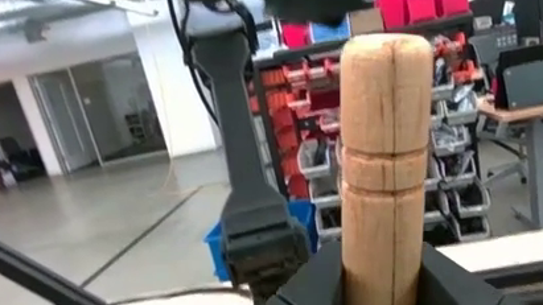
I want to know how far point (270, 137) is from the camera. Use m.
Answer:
~2.52 m
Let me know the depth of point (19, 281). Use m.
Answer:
~0.48 m
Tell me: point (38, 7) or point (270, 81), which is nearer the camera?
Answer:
point (270, 81)
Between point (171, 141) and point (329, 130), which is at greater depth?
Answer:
point (171, 141)
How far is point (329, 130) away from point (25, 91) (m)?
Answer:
~4.96 m
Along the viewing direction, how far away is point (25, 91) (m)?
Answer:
~5.73 m
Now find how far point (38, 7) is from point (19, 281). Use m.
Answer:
~5.63 m
